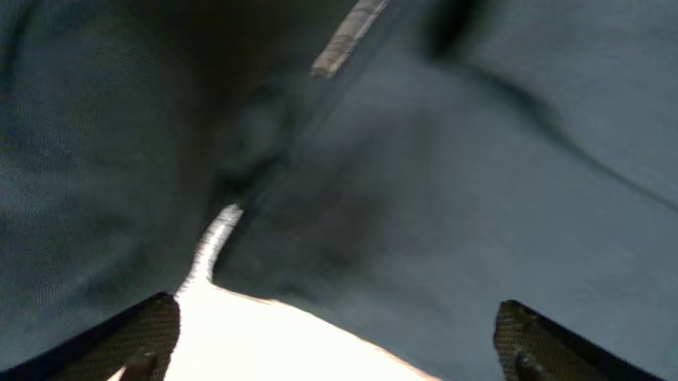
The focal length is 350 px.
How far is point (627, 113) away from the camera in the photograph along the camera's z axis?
14.7cm

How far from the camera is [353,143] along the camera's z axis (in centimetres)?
14.4

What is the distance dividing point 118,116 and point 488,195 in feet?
0.497

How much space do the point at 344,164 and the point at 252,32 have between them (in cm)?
6.1

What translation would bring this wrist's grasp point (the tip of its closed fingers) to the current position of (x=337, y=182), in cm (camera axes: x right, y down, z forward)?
(0.0, -3.8, 5.5)

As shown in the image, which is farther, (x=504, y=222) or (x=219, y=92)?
(x=504, y=222)

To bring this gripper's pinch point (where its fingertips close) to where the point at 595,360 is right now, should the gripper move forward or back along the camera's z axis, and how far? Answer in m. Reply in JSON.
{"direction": "back", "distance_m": 0.034}

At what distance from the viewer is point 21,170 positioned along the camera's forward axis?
120 millimetres

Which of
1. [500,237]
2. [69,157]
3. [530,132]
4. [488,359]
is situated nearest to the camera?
[69,157]

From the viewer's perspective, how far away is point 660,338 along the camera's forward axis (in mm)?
205

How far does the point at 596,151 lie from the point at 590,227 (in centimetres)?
4.0

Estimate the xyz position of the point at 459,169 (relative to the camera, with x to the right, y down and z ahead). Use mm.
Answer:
(53, -10, 152)

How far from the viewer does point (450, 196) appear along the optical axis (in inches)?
6.17

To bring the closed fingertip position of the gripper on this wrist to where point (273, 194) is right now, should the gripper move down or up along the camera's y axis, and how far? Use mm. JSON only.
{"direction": "up", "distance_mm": 33}

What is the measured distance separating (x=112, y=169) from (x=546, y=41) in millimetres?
170

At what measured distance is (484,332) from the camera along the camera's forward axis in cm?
19.2

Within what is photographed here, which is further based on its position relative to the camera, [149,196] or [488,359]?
[488,359]

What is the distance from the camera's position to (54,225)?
0.131 m

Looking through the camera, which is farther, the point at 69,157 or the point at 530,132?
the point at 530,132

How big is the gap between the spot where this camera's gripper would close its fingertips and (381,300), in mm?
89

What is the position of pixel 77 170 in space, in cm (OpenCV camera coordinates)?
(-9.3, -0.7, 12.0)

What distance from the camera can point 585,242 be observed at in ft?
0.567

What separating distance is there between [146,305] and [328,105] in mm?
93

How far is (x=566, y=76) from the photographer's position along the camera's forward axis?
13.9 cm

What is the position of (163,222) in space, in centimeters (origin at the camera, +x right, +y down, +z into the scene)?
(-7.3, 1.3, 14.3)

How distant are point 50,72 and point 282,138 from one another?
0.075 meters

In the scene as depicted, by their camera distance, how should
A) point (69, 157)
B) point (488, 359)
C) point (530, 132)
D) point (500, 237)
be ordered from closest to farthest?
1. point (69, 157)
2. point (530, 132)
3. point (500, 237)
4. point (488, 359)
